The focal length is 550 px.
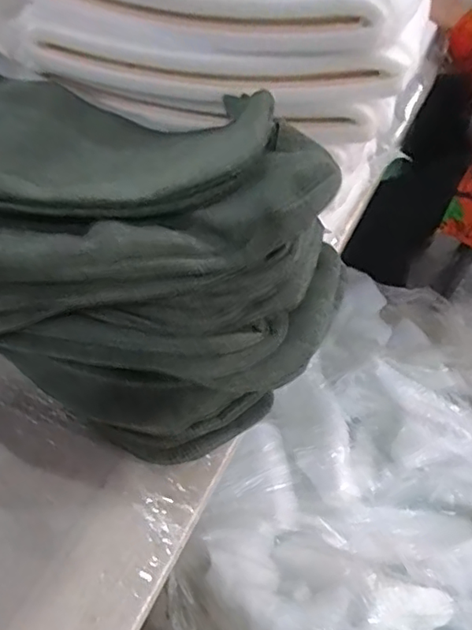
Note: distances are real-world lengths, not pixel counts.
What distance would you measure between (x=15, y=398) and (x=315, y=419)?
2.401 feet

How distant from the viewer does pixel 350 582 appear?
2.919 ft

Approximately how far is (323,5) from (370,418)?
0.86 metres

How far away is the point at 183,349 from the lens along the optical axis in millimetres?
524

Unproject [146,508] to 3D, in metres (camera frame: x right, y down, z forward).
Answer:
(-0.098, 0.215, 0.562)

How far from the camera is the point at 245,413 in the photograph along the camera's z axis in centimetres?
64.7

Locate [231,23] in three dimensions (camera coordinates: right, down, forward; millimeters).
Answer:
(-9, -304, 658)

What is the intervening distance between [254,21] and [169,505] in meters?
0.53

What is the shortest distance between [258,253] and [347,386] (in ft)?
2.79

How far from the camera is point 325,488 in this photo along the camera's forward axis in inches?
41.65

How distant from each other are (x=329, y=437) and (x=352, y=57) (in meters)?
0.73

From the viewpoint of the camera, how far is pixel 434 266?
1.90 m

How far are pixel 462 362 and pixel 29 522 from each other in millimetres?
1084

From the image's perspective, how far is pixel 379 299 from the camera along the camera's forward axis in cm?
151.8

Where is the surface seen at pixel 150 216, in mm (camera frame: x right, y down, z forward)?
(-81, -83, 521)

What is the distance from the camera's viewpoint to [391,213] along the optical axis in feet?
5.45

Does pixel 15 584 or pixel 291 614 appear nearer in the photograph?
pixel 15 584

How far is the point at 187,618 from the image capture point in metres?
0.99

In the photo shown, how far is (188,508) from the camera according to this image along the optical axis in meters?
0.58
